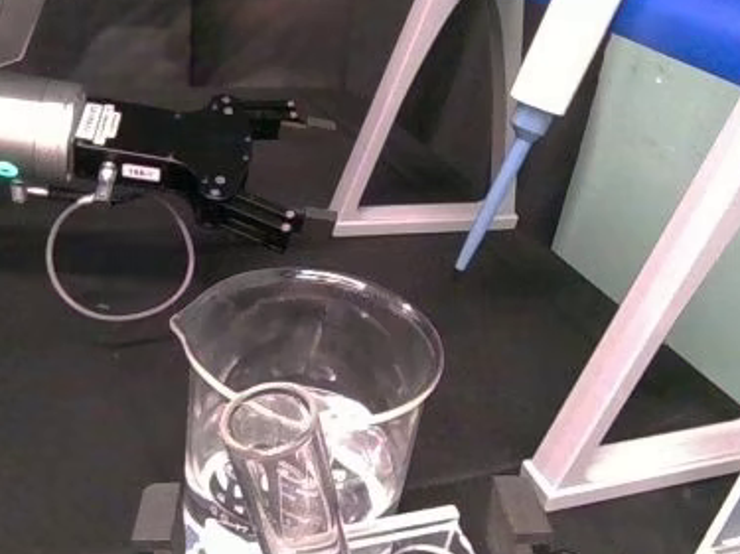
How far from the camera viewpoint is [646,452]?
1.396 feet

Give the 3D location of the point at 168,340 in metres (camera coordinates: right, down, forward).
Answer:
(-0.119, 0.037, 0.451)

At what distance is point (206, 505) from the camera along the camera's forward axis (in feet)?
0.929

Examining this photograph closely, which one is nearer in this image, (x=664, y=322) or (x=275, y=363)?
(x=275, y=363)

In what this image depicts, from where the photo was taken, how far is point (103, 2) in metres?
0.761

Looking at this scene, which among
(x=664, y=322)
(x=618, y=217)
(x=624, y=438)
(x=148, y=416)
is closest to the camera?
(x=664, y=322)

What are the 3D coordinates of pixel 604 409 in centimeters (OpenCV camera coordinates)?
(10.6, 6.0, 37.1)

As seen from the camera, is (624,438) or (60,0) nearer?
(624,438)

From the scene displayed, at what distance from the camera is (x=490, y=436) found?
43.9 centimetres

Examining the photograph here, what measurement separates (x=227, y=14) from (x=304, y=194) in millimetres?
300

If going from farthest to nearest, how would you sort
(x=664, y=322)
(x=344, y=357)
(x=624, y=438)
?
(x=624, y=438), (x=664, y=322), (x=344, y=357)

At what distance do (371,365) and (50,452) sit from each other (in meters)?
0.169

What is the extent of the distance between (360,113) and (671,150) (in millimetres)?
338

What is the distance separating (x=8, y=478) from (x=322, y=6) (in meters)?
0.662

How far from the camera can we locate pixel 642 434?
0.463 metres

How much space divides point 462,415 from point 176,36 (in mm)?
553

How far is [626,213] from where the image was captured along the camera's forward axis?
946 millimetres

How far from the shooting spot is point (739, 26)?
33.9 cm

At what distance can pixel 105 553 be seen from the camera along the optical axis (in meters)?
0.324

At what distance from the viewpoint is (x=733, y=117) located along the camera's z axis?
1.072 feet

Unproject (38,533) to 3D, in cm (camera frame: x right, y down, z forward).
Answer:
(-14.4, 11.2, 32.5)

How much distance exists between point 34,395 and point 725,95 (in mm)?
721
